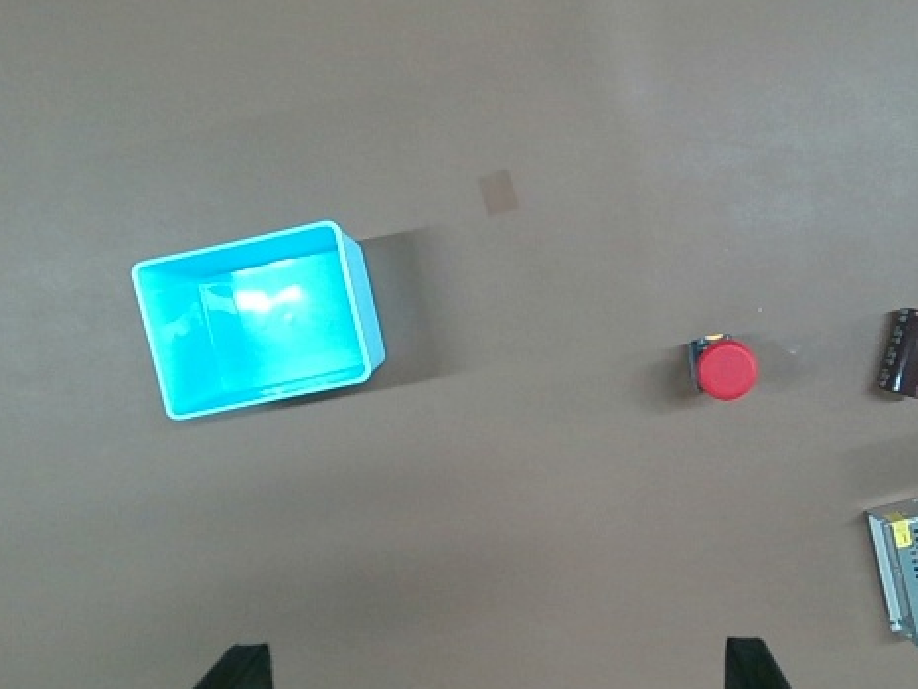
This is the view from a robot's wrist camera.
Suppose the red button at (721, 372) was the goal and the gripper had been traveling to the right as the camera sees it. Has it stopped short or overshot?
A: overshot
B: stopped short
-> B: stopped short
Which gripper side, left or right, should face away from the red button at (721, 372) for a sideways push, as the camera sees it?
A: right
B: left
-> B: left
